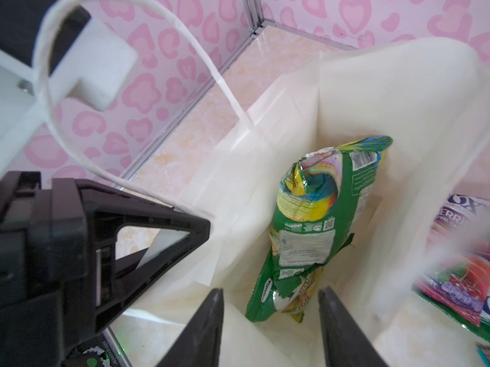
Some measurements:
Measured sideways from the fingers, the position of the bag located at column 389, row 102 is 10.1cm to the right.
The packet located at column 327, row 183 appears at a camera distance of 19.1cm.
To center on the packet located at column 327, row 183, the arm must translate right.
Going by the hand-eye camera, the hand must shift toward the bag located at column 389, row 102 up.
